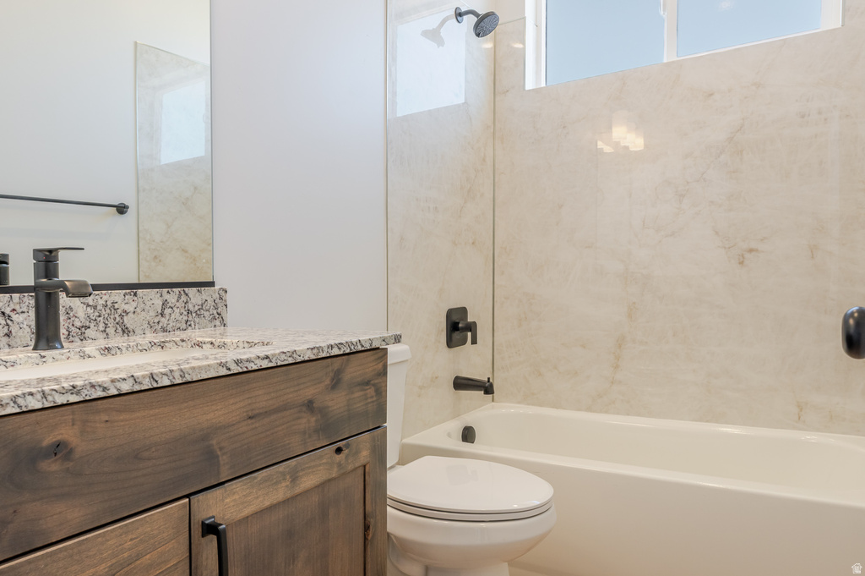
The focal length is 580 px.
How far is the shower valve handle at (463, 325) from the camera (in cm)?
245.1
